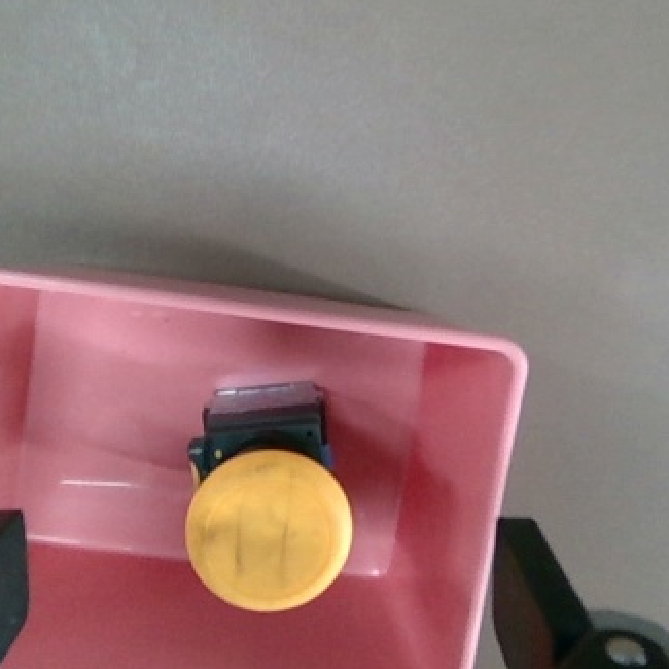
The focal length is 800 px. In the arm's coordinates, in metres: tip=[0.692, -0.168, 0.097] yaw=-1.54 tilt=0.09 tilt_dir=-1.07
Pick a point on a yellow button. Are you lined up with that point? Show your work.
Yellow button: pixel (270, 511)
Where the gripper would land: (265, 500)
Gap right in the image ≈ 0.001 m
Gap up in the image ≈ -0.002 m
Image right, in the arm's axes = (cos(yaw), sin(yaw)) = (cos(-1.54), sin(-1.54)) = (0.031, -1.000)
Image up, in the arm's axes = (-sin(yaw), cos(yaw)) = (1.000, 0.031)
Move = gap right × image right + gap up × image up = 0.001 × (0.031, -1.000) + (-0.002) × (1.000, 0.031) = (-0.002, -0.001) m
Goal = tip + move = (0.692, -0.168) + (-0.002, -0.001) = (0.690, -0.169) m
Length of the move = √((-0.002)² + (-0.001)²) = 0.002 m
Lined up (within 0.02 m)? 0.002 < 0.02, so yes
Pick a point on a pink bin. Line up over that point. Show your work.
Pink bin: pixel (64, 385)
Where the gripper would land: (265, 500)
Gap right in the image ≈ -0.062 m
Gap up in the image ≈ 0.010 m
Image right, in the arm's axes = (cos(yaw), sin(yaw)) = (cos(-1.54), sin(-1.54)) = (0.031, -1.000)
Image up, in the arm's axes = (-sin(yaw), cos(yaw)) = (1.000, 0.031)
Move = gap right × image right + gap up × image up = -0.062 × (0.031, -1.000) + 0.010 × (1.000, 0.031) = (0.008, 0.062) m
Goal = tip + move = (0.692, -0.168) + (0.008, 0.062) = (0.700, -0.106) m
Length of the move = √(0.008² + 0.062²) = 0.063 m
Lined up before moving (within 0.02 m)? 0.063 ≥ 0.02, so no
